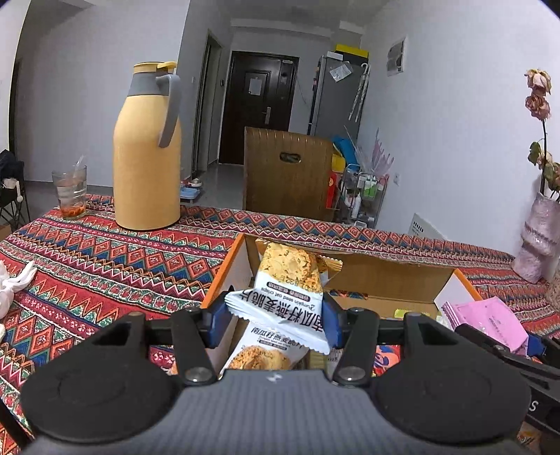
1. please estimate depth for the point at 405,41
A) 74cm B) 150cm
B
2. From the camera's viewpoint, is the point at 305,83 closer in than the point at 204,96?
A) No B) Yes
A
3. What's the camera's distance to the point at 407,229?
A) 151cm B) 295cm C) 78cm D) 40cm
A
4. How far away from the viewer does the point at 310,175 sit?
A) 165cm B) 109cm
B
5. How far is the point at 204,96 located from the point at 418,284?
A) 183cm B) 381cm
B
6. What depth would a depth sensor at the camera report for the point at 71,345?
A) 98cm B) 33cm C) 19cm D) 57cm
C
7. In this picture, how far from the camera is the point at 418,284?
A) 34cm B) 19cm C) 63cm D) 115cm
A
